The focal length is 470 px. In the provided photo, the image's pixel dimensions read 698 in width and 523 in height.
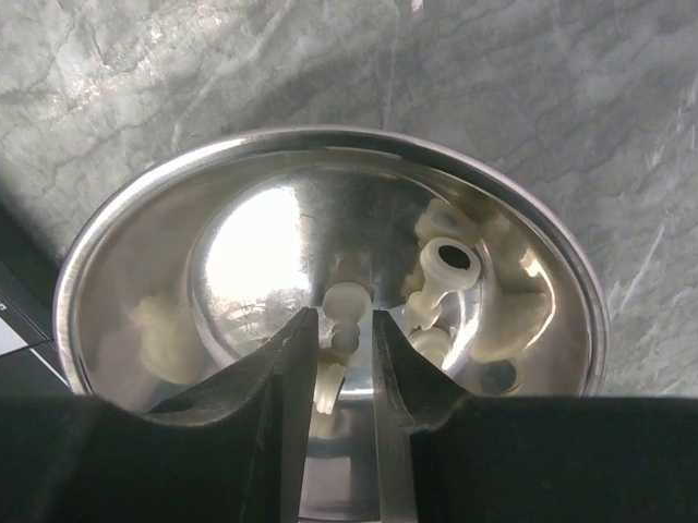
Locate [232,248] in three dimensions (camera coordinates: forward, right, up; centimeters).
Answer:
(14.5, -3.5, 0.4)

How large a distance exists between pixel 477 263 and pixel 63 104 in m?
0.120

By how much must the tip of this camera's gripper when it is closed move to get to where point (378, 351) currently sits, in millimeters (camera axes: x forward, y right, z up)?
(-41, 9, -3)

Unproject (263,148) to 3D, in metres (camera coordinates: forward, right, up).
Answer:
(0.092, -0.017, 0.022)

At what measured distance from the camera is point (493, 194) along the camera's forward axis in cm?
9.3

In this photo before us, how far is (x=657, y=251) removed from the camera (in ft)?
0.472

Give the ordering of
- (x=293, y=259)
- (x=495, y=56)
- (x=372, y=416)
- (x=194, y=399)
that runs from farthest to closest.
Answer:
1. (x=372, y=416)
2. (x=293, y=259)
3. (x=495, y=56)
4. (x=194, y=399)

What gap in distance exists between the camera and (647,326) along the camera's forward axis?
16.0 cm

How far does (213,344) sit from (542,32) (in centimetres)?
13.5

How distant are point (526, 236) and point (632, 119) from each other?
4.6 cm

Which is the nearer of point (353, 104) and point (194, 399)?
point (194, 399)

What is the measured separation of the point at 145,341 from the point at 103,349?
0.014 meters

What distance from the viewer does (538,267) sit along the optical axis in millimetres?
122

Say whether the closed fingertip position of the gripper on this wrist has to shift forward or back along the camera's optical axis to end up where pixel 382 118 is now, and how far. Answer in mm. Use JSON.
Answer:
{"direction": "back", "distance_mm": 24}

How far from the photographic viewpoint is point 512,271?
0.446ft

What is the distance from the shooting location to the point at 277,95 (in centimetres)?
12.3

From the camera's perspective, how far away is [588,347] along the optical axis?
0.113 meters

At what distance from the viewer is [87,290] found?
0.113 m

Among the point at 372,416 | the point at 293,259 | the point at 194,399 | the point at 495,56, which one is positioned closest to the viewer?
the point at 194,399

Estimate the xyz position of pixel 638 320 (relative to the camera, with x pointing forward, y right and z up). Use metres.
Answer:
(0.159, 0.099, -0.020)

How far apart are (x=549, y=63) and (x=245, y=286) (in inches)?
4.23

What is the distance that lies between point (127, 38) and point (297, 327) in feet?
0.274

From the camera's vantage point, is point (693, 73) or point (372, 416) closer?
point (693, 73)

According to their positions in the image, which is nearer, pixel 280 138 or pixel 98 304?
pixel 280 138

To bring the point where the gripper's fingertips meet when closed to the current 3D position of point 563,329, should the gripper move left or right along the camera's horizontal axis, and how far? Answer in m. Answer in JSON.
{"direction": "right", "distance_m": 0.058}

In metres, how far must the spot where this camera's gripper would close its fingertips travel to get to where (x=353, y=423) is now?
0.047

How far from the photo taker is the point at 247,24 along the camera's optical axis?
11.4 cm
